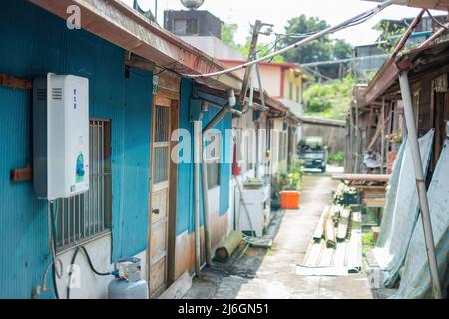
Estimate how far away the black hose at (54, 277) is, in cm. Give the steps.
Edge pixels: (52, 261), (57, 299)
Real size ≈ 29.4 cm
Apparent size = √((57 - 52)² + (299 - 261)²) = 38 px
Focal length ≈ 560 px
Depth = focal length × real size / apparent size = 560 × 29.4 / 38 = 433.3 cm
